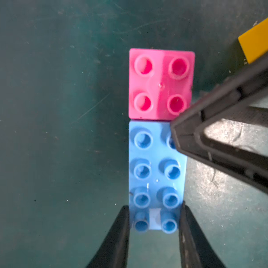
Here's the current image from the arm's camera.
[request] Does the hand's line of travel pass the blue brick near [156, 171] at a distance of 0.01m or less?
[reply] no
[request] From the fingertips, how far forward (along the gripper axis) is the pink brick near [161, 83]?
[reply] about 20mm
